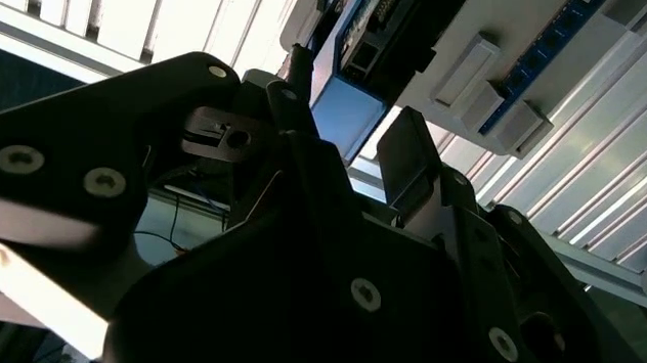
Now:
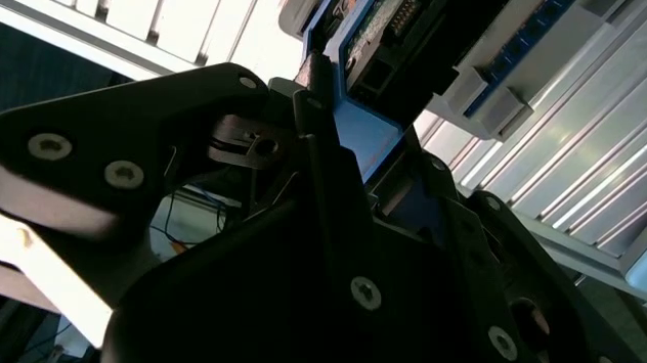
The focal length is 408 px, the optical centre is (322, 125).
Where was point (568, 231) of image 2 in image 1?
[586, 247]
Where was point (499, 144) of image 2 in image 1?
[514, 159]
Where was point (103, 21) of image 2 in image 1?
[95, 41]
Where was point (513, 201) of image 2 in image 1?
[529, 216]
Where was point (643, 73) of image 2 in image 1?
out of view
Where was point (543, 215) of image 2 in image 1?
[559, 230]
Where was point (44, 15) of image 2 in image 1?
[33, 36]
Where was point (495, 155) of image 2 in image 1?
[511, 169]
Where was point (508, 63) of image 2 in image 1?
[525, 77]
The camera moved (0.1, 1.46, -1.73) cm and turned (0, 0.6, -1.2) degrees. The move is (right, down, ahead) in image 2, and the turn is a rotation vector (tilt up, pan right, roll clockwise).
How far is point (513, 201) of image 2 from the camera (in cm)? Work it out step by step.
Same point in image 1: (529, 216)
Lens distortion: small
Corrected for the turn = (529, 216) rotated by (0, -0.6, 1.2) degrees = (522, 220)
Shift in y = 220 - 201 = 19 px
Pixels from centre = 220 - 125 = 95 px
Depth = (focal length × move down - pixels from centre × move ahead) / shift = (408 × 1.46 - 95 × (-1.73)) / 19 = (595.68 - (-164.35)) / 19 = 760.03 / 19 = 40.0 cm
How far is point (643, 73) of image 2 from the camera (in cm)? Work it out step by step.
Same point in image 1: out of view, so can't triangulate
Estimated depth ≈ 31.8 cm
